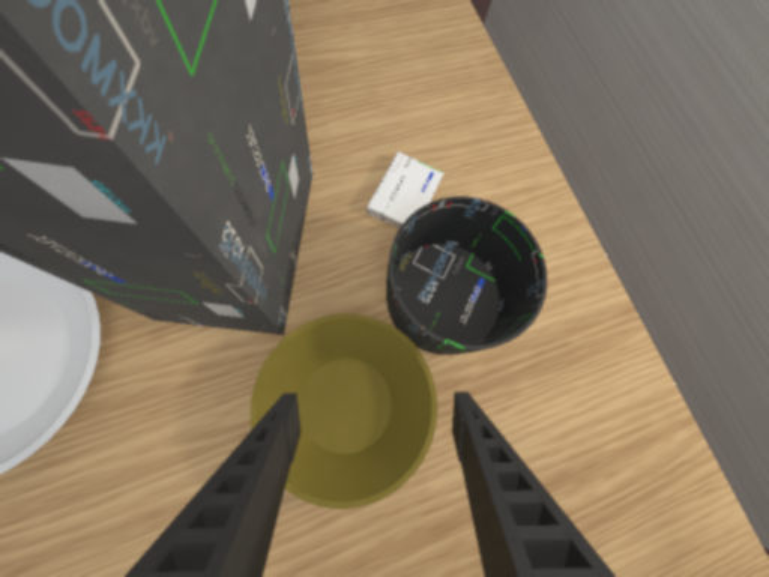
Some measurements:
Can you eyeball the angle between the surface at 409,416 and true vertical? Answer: 43°
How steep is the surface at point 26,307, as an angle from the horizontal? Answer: 0°
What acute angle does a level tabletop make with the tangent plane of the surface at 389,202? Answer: 0°
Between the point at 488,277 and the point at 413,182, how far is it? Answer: 8.6cm
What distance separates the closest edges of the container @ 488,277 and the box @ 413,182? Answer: 1.0cm
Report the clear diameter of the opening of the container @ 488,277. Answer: 8.4cm
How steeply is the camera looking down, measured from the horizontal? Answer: 72°
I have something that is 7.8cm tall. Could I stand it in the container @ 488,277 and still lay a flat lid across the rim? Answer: No
